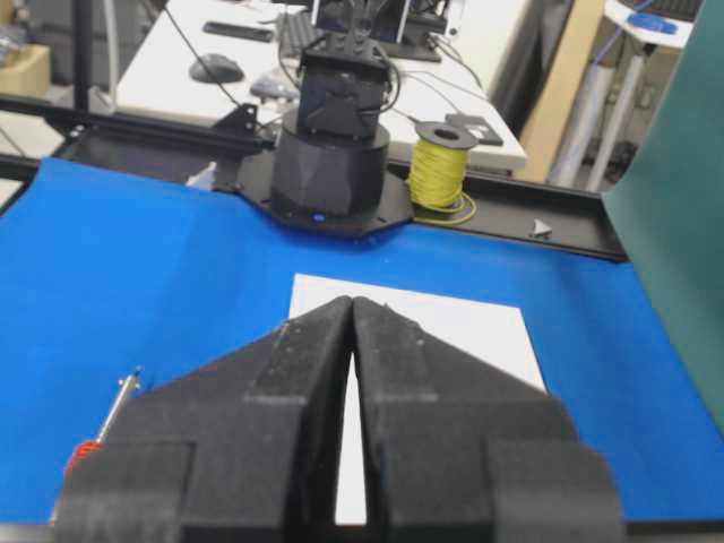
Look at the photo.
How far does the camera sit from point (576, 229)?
32in

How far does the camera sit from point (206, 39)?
52in

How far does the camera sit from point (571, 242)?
31in

